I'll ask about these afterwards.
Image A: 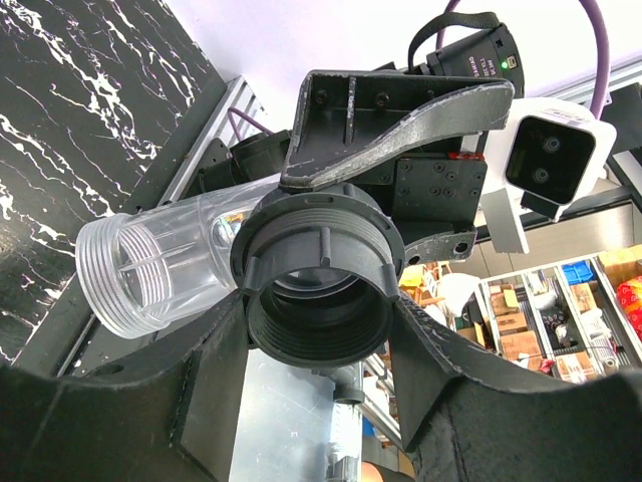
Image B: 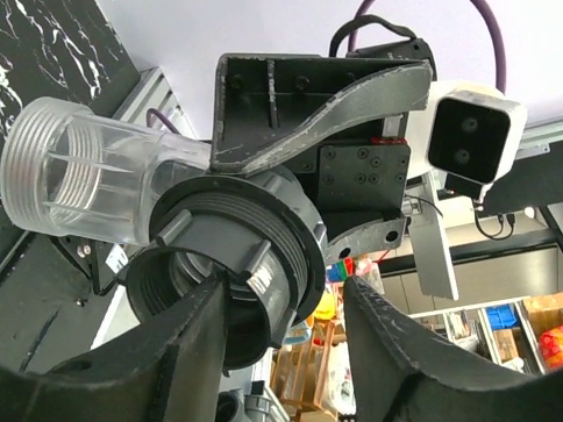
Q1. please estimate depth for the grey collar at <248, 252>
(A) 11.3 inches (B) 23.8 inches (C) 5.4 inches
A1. C

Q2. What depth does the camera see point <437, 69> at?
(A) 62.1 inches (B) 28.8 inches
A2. B

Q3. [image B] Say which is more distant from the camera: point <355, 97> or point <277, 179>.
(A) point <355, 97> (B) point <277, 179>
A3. A

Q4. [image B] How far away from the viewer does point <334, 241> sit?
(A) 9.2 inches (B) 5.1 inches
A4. A

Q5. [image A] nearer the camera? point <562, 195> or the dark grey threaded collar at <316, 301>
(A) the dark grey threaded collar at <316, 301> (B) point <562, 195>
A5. A

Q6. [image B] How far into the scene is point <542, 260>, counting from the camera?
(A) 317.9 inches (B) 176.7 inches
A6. B

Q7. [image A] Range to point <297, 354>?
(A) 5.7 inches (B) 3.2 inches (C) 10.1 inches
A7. A

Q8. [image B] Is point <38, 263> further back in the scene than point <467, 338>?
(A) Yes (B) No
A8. B

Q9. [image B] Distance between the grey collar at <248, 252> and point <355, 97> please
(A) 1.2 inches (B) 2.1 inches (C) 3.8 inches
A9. C

